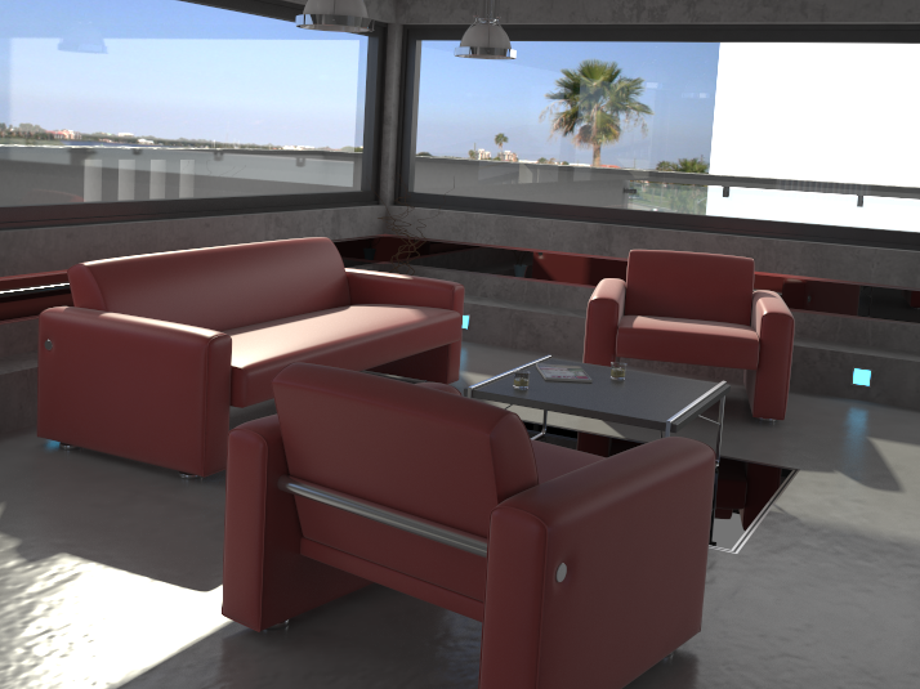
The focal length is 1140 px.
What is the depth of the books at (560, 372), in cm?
572.3
